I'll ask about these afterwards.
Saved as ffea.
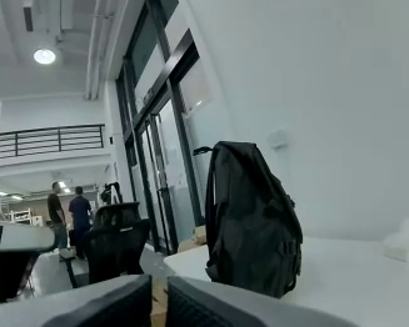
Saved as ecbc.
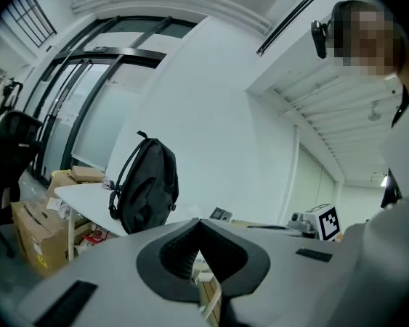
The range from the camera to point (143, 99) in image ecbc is 1.03m.
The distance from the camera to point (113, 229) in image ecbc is 0.33m.
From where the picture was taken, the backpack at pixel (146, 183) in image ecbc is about 0.41m away.
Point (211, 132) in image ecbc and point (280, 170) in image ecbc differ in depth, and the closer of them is point (211, 132) in image ecbc.
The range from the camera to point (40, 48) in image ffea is 3.44m.
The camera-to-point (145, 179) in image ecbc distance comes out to 0.41m.
